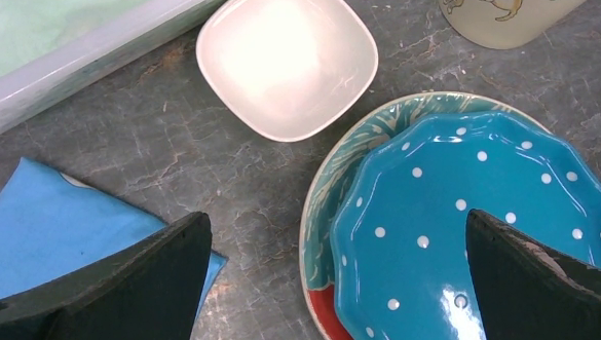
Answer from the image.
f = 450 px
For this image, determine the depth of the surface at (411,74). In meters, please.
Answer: approximately 0.334 meters
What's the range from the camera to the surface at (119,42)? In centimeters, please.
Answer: approximately 22.7 centimeters
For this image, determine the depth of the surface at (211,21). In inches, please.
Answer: approximately 11.2 inches
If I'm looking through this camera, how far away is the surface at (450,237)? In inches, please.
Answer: approximately 11.4 inches
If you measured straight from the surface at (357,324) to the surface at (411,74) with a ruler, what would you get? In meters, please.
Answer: approximately 0.186 meters
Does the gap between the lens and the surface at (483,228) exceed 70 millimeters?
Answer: yes
